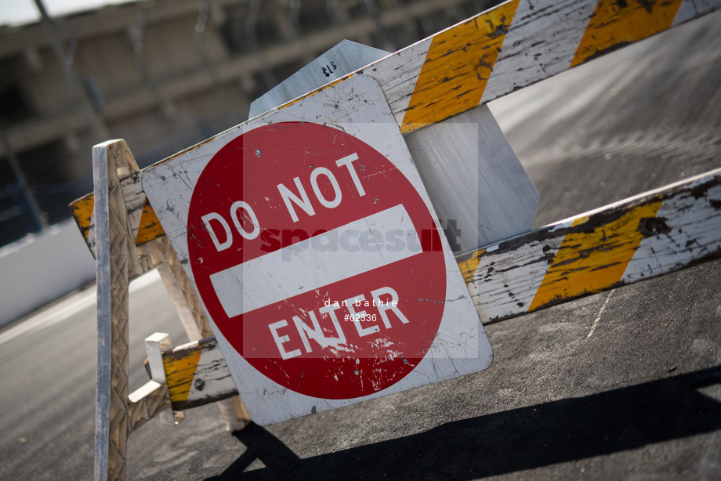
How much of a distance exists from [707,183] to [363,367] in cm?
135

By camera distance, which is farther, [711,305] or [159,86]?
[159,86]

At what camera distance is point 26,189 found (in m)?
12.0

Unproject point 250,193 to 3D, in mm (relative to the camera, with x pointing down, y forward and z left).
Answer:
(-185, 2191, 429)

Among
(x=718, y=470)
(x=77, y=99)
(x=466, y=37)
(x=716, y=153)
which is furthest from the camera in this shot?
(x=77, y=99)

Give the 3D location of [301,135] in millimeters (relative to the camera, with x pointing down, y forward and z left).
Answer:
(-391, 2102, 221)

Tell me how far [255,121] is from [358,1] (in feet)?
144

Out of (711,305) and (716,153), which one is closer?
(711,305)

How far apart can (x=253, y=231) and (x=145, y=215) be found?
1.80 feet

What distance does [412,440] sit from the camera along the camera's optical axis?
7.41 feet

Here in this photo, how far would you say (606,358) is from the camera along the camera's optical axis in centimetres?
224

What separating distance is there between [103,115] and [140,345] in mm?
26475

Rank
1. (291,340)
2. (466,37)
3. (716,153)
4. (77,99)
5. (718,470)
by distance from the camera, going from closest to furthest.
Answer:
(718,470) < (466,37) < (291,340) < (716,153) < (77,99)

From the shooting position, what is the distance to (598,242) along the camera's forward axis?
195cm

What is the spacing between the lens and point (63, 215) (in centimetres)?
1438

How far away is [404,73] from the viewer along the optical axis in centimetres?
198

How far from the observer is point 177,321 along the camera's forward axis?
5766 mm

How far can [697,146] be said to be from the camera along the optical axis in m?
4.73

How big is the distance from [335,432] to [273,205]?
1122 millimetres

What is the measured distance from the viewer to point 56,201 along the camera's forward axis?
14703mm

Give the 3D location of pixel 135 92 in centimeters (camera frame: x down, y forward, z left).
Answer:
(-781, 2970, 1187)

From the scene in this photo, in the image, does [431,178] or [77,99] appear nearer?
[431,178]

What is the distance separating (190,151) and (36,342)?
22.3 feet
